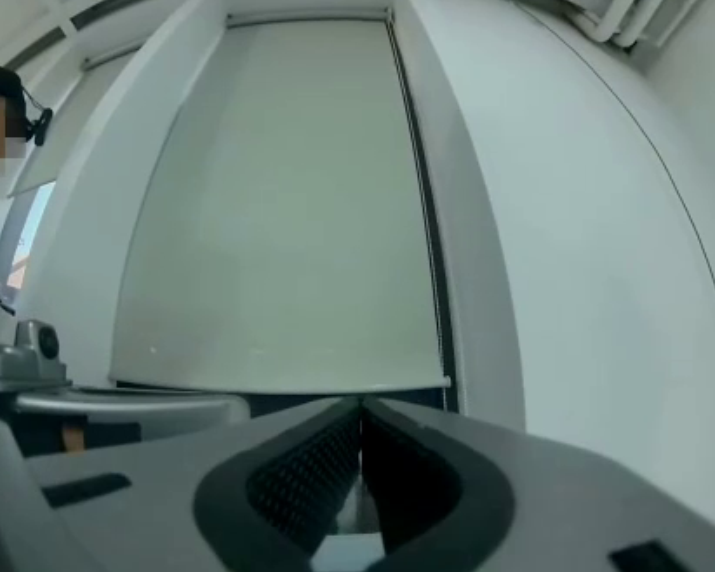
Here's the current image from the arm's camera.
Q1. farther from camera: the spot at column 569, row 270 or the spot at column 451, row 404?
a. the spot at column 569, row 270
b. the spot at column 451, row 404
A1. b

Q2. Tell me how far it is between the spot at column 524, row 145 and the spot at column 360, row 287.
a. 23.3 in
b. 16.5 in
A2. b

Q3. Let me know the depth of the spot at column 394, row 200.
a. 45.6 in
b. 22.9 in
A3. b

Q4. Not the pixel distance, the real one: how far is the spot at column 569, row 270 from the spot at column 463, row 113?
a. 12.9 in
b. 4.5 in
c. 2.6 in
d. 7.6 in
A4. a

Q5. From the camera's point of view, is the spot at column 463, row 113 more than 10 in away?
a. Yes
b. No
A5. a

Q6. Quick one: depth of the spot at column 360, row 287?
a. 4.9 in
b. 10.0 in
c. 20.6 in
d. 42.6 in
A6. c

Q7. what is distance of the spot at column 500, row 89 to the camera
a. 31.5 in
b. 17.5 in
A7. b

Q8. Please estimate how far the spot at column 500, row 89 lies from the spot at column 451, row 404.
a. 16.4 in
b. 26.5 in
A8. b

